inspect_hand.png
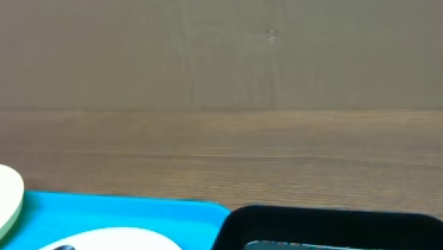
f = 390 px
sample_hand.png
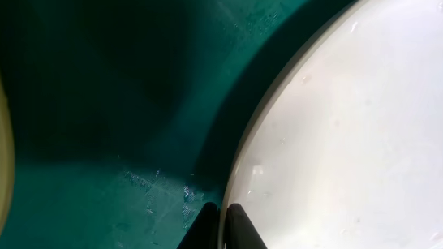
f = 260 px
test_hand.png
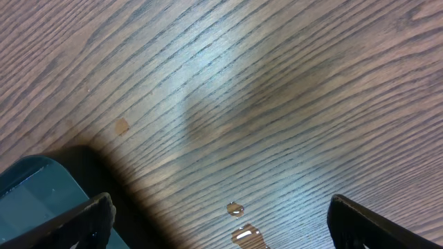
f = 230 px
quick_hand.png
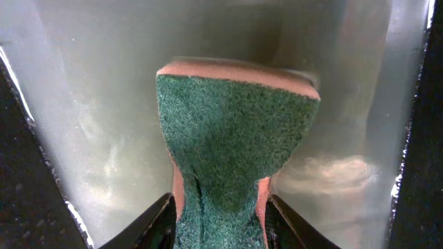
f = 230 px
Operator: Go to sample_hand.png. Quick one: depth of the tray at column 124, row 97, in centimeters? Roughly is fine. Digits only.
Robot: 8
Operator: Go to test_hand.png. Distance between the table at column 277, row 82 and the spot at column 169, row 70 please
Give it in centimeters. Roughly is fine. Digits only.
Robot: 9
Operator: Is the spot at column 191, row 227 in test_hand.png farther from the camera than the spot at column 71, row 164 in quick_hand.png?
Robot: Yes.
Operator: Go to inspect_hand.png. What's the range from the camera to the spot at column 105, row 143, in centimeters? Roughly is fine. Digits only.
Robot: 63
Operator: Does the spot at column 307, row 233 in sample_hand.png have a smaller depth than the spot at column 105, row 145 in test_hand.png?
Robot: Yes.
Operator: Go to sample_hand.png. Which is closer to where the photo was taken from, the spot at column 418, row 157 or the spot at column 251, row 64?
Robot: spot at column 251, row 64
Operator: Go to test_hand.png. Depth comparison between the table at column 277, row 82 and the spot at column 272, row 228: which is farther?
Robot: spot at column 272, row 228
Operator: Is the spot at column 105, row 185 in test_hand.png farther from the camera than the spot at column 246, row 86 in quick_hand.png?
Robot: Yes.
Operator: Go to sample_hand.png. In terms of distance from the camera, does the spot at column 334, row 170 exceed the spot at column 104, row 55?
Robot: Yes.
